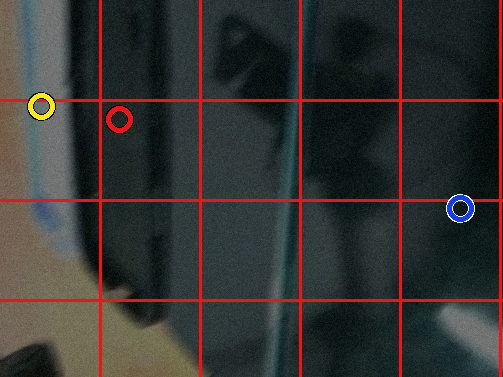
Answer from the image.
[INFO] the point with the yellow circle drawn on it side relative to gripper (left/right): left
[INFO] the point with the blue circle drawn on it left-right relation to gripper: right
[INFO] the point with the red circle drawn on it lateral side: left
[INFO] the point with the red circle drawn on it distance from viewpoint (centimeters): 23
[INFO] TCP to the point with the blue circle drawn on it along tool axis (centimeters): 2
